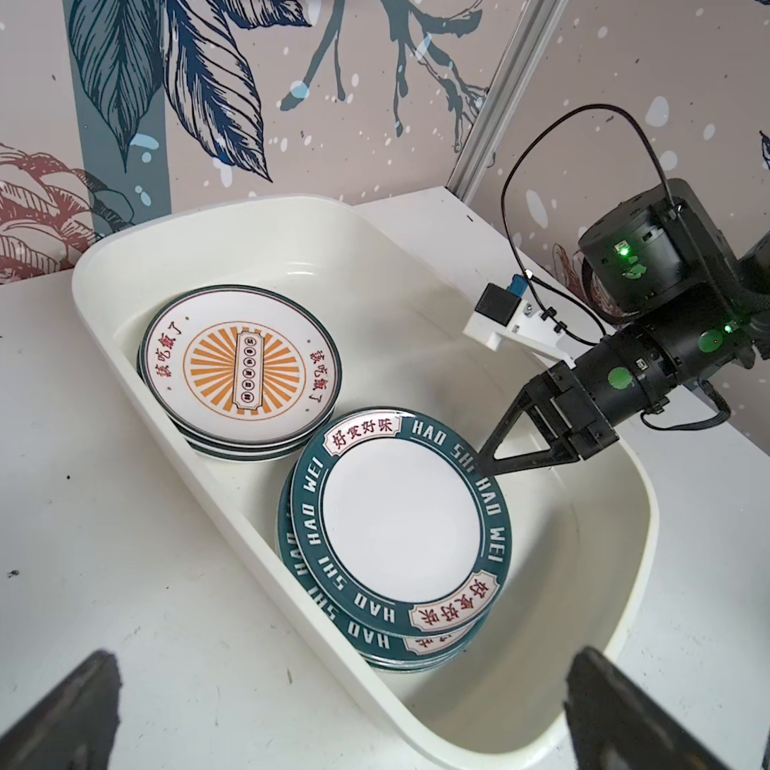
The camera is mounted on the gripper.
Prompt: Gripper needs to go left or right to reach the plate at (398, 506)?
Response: right

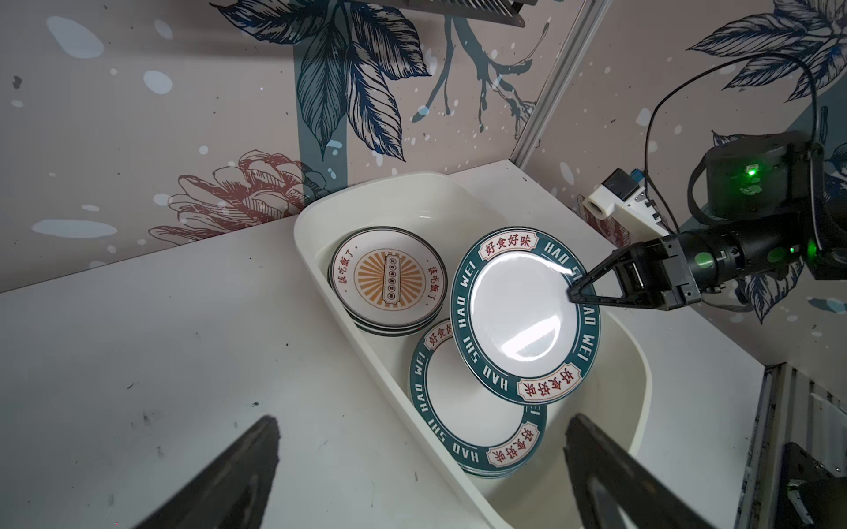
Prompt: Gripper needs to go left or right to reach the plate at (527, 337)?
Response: right

